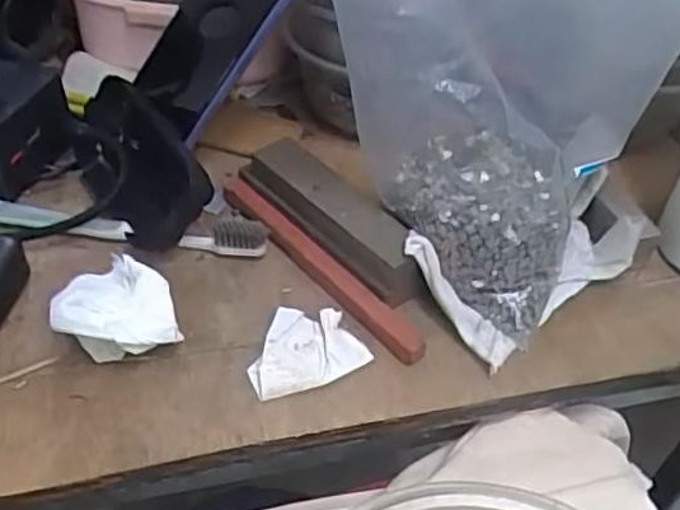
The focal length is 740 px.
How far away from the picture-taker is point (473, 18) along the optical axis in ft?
1.326

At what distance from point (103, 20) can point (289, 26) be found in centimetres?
12.3

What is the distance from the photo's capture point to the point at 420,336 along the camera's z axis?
0.338 m

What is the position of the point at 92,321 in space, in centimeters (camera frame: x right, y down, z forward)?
(-10.7, 2.8, 31.5)

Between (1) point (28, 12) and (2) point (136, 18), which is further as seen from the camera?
(1) point (28, 12)

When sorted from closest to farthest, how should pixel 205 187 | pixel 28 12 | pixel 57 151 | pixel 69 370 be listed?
pixel 69 370 < pixel 205 187 < pixel 57 151 < pixel 28 12

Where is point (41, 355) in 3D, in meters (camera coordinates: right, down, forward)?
(-0.135, 0.045, 0.330)

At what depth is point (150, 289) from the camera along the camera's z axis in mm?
335

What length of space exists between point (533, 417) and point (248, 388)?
0.447ft

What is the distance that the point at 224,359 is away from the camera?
33.4 cm

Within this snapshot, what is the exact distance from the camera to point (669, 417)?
0.548m

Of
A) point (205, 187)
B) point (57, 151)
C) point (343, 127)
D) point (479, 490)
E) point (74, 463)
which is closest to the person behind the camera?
point (479, 490)

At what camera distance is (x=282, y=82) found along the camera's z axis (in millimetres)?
490

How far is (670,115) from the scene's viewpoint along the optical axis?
45.6 cm

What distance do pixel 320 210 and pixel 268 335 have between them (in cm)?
7.5

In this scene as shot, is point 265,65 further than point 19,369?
Yes

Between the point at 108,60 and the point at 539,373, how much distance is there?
1.090 feet

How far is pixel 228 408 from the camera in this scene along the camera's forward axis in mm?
316

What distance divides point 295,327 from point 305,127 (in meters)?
0.171

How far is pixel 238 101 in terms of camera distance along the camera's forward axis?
494mm

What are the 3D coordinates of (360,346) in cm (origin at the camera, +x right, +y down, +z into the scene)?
(0.9, 4.2, 33.8)

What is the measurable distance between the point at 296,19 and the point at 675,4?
0.259 m
